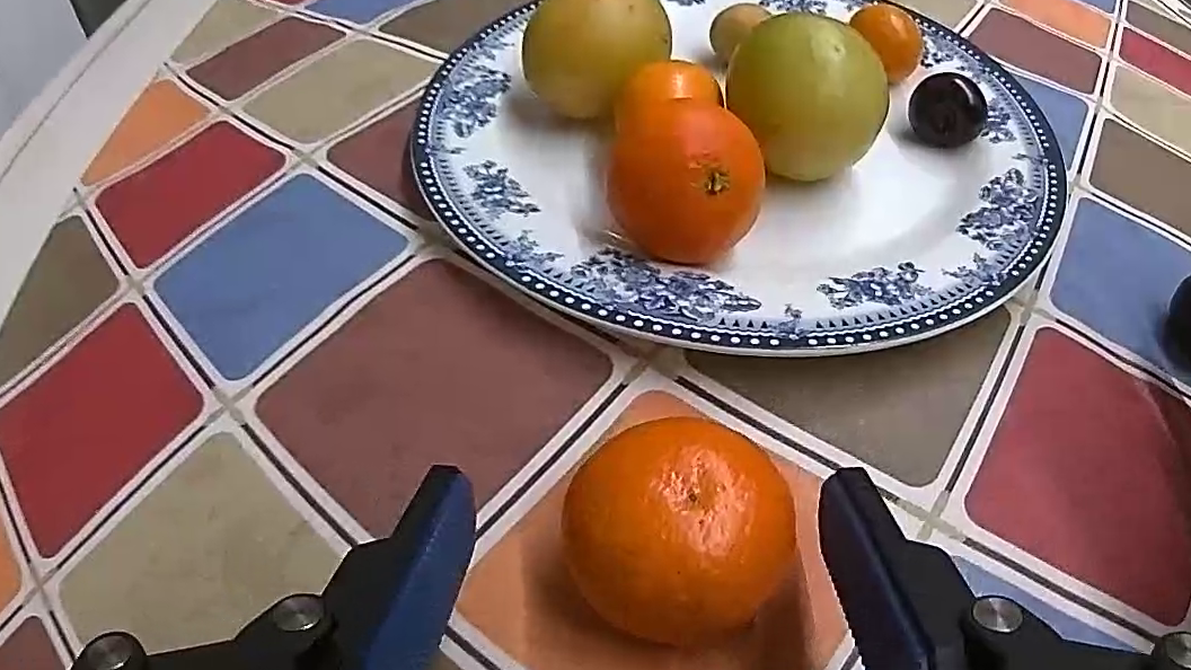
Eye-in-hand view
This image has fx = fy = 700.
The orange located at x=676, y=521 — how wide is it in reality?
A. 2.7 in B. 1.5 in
B

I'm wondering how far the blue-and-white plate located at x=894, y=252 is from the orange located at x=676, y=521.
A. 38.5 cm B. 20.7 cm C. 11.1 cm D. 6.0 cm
C

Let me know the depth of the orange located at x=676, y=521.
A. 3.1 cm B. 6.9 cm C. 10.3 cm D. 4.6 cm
C

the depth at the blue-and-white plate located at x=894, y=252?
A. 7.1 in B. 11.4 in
A

